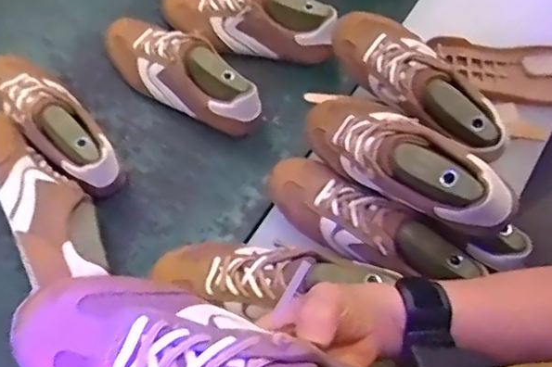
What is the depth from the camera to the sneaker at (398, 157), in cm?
60.6
